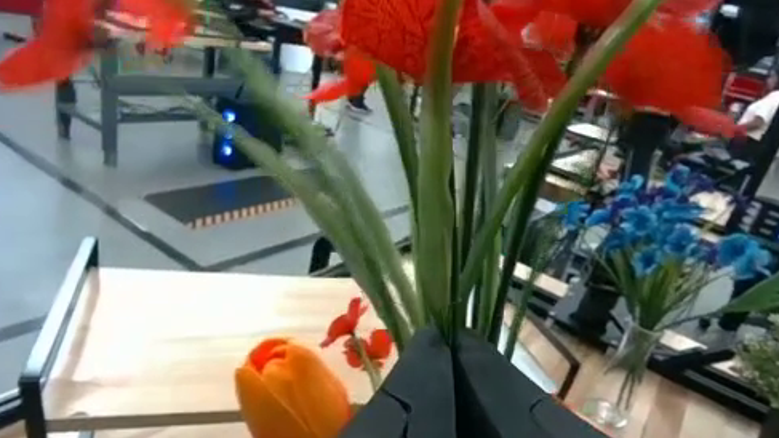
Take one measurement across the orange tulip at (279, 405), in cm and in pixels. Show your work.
True size ≈ 3.5 cm
Edge pixels: (249, 432), (325, 366)
Size in pixels = √((325 − 249)² + (432 − 366)²) = 101 px
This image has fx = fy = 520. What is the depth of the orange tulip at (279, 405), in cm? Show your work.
Depth = focal length × true size / size in pixels = 520 × 3.5 / 101 = 18.0 cm
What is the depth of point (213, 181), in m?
3.503
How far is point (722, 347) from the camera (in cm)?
77.5
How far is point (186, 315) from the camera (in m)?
0.453
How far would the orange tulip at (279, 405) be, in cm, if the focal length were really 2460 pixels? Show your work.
Depth = focal length × true size / size in pixels = 2460 × 3.5 / 101 = 85.2 cm
